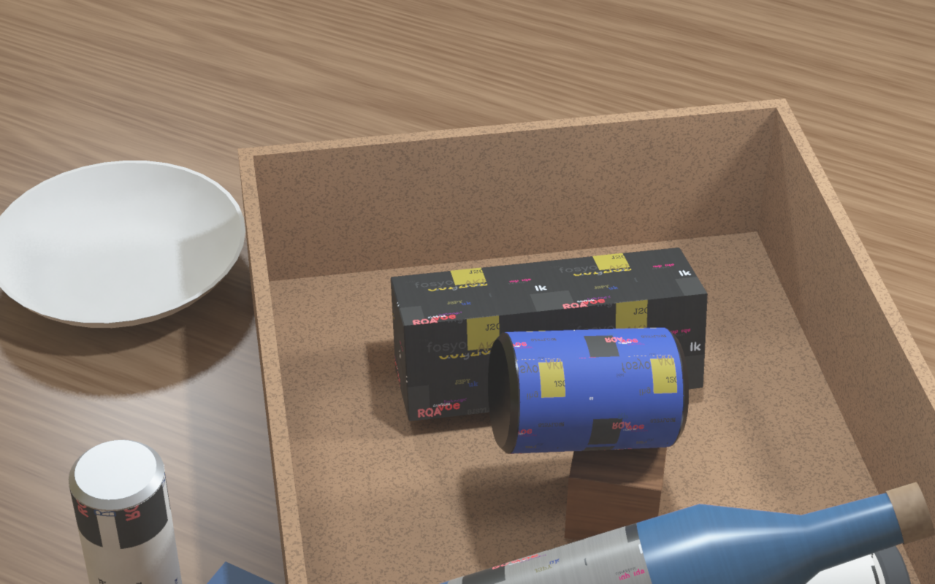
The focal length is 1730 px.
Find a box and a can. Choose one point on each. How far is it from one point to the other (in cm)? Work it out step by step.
Box: pixel (532, 298), depth ~ 114.8 cm
Can: pixel (587, 390), depth ~ 102.4 cm
Gap in the image plane ~ 6.0 cm
Depth gap = 114.8 - 102.4 = 12.4 cm
Total distance = sqrt(gap in the image plane**2 + depth gap**2) = sqrt(6.0**2 + 12.4**2) = 13.8 cm
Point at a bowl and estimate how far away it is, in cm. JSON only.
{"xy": [118, 243], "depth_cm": 131.5}
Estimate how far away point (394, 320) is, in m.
1.186
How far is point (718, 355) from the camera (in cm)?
123.0
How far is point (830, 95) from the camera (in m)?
1.479
